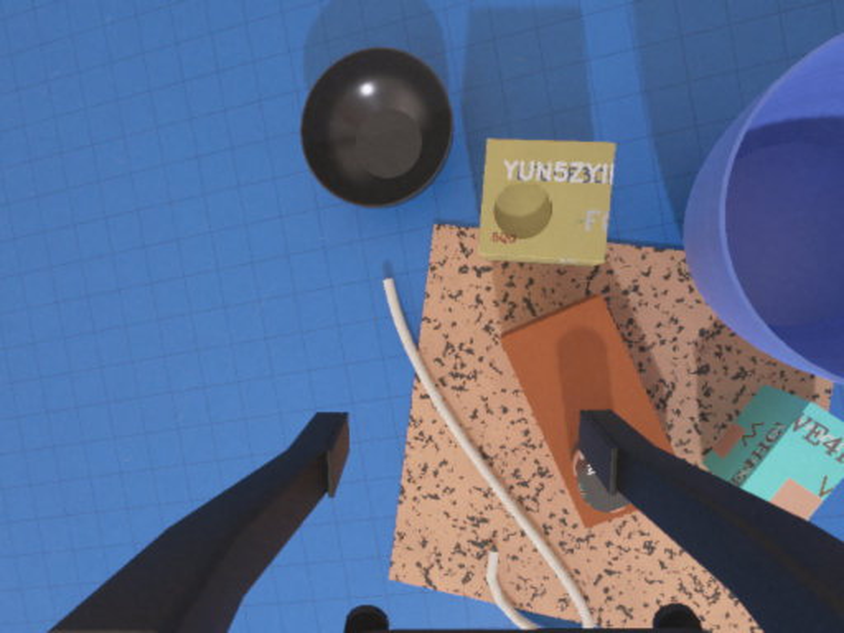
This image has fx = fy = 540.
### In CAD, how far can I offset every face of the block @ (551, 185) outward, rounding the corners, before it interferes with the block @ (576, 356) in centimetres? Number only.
1.7

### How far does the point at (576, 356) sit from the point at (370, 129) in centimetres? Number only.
20.8

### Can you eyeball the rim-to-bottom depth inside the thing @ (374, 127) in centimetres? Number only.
3.6

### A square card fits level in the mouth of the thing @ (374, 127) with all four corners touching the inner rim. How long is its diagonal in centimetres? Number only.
9.6

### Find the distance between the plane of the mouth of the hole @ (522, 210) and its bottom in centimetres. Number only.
0.9

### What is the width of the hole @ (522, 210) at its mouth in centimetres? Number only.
3.2

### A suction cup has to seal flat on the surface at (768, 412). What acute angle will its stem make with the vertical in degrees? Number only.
90

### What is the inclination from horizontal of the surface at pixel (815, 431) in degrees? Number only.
0

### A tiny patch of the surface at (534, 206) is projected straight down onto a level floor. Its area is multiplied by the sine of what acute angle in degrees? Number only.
90

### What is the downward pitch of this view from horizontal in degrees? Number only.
79

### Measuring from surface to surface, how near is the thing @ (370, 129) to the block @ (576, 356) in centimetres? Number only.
10.3

